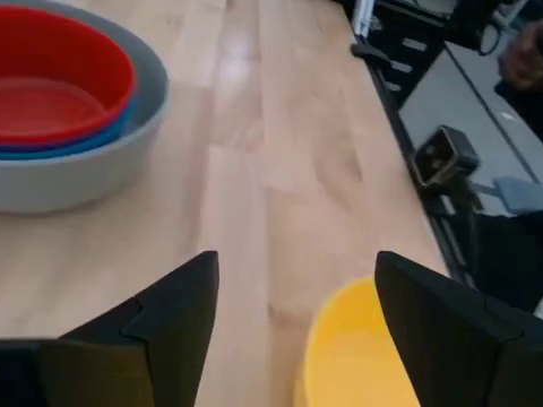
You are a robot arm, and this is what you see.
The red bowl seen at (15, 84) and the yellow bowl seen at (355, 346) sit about 27.7cm from each other.
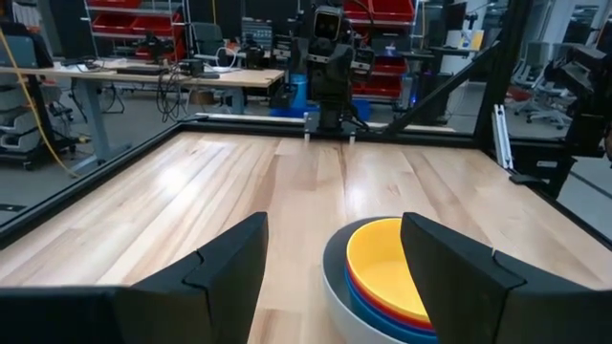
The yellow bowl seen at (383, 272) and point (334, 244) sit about 5.2cm from each other.
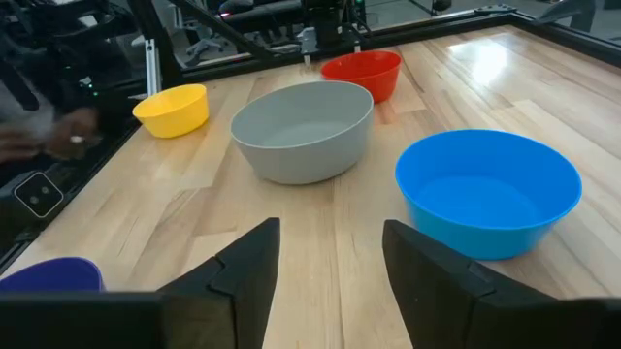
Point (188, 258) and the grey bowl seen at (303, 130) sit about 21.6cm from each other.
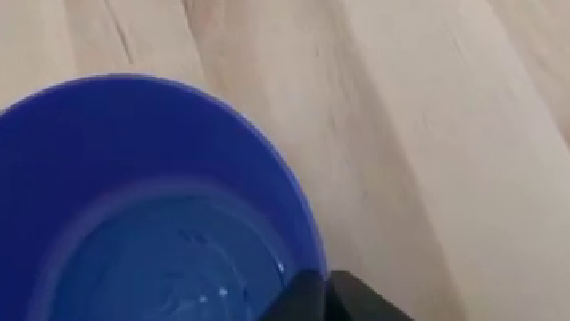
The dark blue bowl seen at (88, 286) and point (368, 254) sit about 8.2cm from each other.
